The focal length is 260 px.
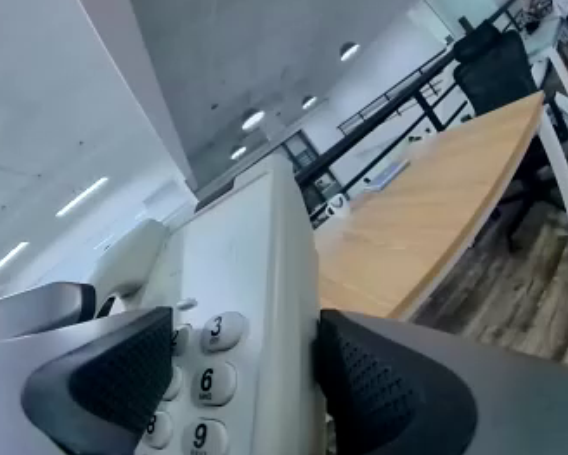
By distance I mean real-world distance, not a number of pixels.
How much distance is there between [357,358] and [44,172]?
5.539m

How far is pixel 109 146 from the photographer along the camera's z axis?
4176 millimetres

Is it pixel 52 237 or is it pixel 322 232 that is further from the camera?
pixel 52 237

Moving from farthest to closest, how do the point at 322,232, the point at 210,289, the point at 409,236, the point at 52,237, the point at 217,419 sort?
the point at 52,237, the point at 322,232, the point at 409,236, the point at 210,289, the point at 217,419

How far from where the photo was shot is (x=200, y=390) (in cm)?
8.6

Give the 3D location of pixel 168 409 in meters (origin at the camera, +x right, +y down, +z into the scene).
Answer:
(-0.043, 0.074, 0.090)

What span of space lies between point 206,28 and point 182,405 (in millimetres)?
4071

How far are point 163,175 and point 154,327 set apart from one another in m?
6.203

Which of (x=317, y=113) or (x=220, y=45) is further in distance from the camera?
(x=317, y=113)

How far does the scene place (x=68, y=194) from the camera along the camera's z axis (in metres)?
4.154

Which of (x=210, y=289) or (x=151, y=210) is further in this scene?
(x=151, y=210)

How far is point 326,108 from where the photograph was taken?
22.704 ft

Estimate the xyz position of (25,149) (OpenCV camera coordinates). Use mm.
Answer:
(-3821, -1021, 2661)

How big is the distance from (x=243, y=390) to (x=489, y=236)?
6.559ft

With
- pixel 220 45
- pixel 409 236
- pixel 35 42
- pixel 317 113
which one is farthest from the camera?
pixel 317 113

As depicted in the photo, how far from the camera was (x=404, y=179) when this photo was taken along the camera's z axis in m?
1.081

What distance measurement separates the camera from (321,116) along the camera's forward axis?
6.984m

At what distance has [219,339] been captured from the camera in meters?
0.092

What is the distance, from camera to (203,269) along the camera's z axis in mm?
118

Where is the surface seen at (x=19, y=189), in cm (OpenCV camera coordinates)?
(-460.3, -48.9, 322.3)

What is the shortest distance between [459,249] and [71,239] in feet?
20.466

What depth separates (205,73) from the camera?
3815mm

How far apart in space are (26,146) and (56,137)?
0.487 m
